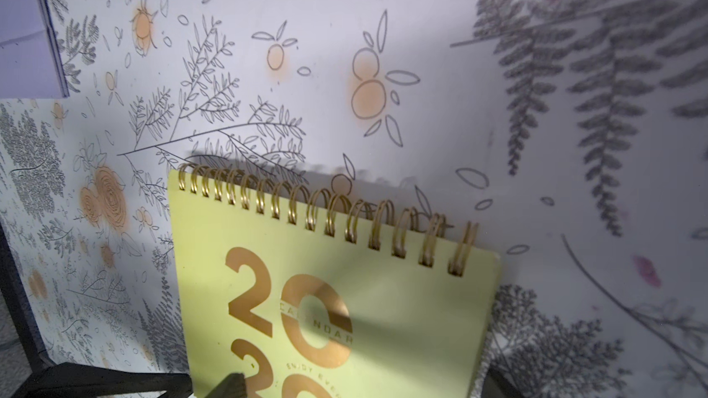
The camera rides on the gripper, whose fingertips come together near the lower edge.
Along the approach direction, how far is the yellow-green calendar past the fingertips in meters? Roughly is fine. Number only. 0.02
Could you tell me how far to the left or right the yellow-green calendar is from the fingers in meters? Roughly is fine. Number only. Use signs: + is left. 0.01
